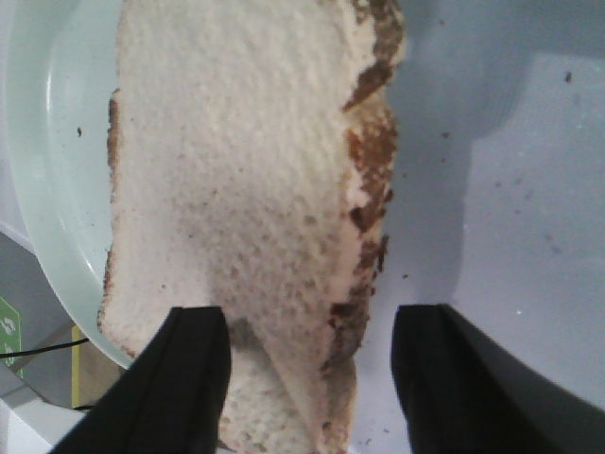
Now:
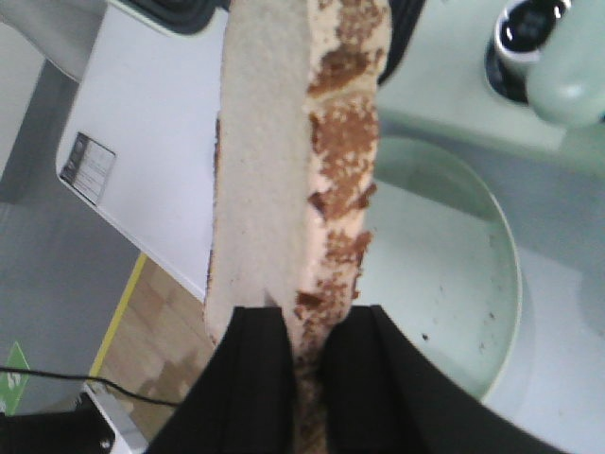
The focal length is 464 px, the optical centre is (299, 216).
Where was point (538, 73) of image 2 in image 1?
out of view
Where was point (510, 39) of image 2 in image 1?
out of view
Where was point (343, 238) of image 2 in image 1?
moved
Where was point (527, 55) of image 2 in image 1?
out of view
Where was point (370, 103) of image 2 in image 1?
moved
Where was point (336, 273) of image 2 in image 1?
moved
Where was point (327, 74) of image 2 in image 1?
moved
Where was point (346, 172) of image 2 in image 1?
moved
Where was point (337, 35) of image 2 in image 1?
moved
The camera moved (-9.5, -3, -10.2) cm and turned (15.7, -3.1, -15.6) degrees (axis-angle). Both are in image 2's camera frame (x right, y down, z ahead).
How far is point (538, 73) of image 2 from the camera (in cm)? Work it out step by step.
In image 1: out of view, so can't triangulate
Depth by eye ≈ 17.1 cm
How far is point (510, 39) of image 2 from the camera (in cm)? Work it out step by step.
In image 1: out of view, so can't triangulate
Depth by eye ≈ 20.2 cm
